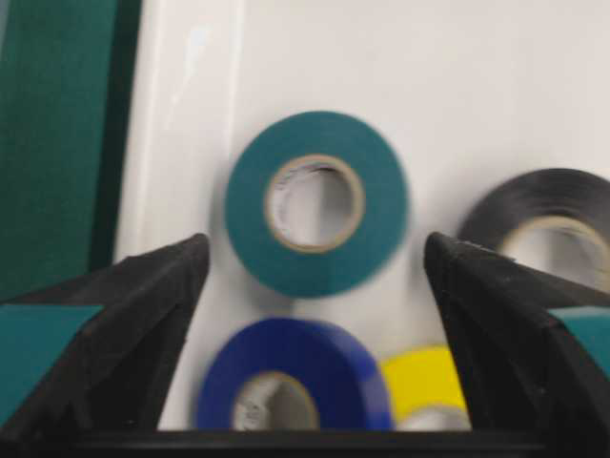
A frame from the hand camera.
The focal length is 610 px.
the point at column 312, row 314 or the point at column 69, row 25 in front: The point at column 312, row 314.
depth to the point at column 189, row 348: 248 mm.
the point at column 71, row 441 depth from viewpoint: 91 mm.
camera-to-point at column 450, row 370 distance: 209 mm.
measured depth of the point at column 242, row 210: 230 mm.
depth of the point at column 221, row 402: 221 mm.
